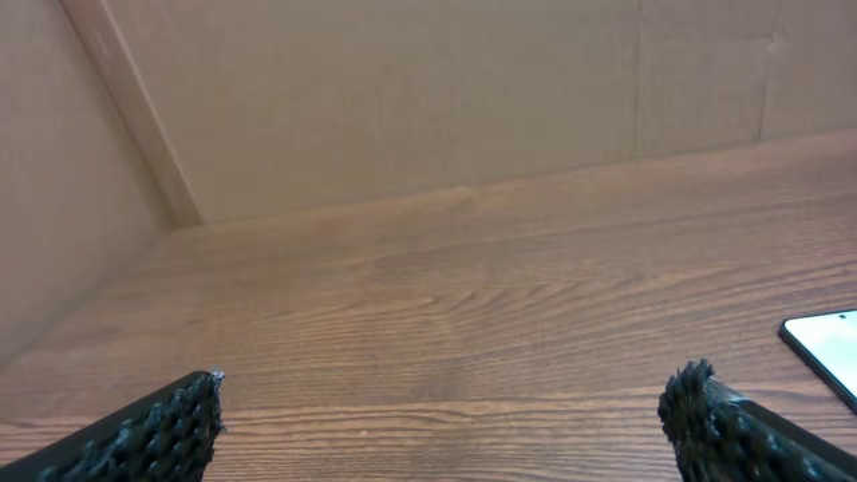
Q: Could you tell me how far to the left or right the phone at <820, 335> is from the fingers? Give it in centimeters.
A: right 25.2 centimeters
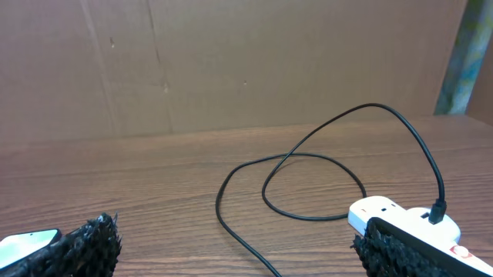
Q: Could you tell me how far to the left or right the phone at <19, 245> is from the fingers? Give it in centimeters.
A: left 30.0 centimeters
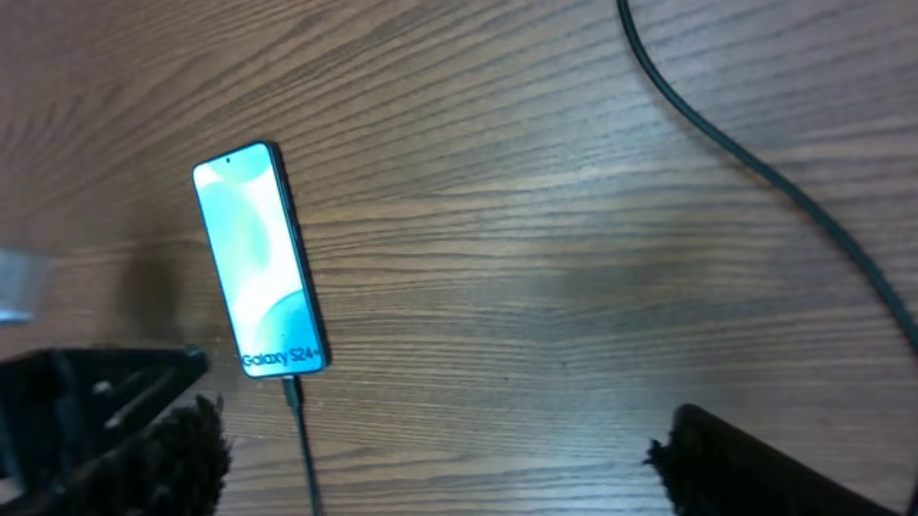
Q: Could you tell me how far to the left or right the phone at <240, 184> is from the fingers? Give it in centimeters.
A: left 14.8 centimeters
